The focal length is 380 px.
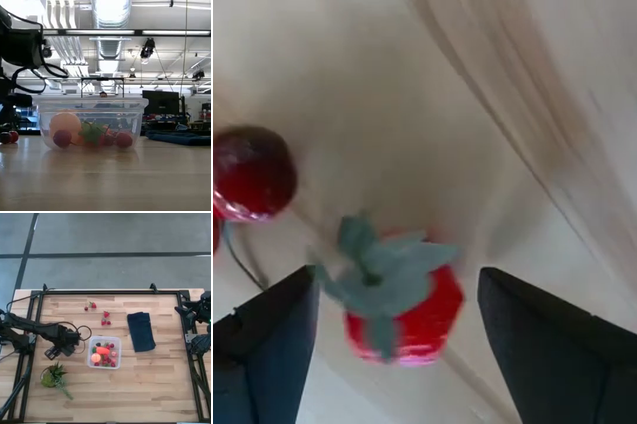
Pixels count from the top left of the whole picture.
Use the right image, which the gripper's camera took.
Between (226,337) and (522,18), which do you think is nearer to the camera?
(226,337)

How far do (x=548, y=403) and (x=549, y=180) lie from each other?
5.6 cm

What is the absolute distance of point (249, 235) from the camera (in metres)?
0.101

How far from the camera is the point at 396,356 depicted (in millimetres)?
106

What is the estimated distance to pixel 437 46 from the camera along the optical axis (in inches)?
3.61

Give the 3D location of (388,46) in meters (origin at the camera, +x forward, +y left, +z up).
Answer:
(0.090, 0.009, 0.039)

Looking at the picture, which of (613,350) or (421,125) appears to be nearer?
(613,350)

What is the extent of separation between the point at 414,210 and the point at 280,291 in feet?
0.138

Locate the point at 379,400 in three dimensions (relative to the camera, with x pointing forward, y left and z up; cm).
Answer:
(13.0, 1.6, -6.5)

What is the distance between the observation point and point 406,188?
103mm

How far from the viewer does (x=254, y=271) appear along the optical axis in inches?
4.15

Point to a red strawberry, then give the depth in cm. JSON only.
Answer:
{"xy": [405, 299], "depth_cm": 10.5}

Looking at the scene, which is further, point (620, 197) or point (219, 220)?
point (620, 197)

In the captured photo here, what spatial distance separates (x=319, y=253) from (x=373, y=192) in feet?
0.079

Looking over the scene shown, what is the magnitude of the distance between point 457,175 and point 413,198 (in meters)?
0.013

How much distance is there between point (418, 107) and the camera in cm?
9.6

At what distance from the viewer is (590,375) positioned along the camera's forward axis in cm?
6.6

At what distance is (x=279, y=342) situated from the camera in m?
0.069
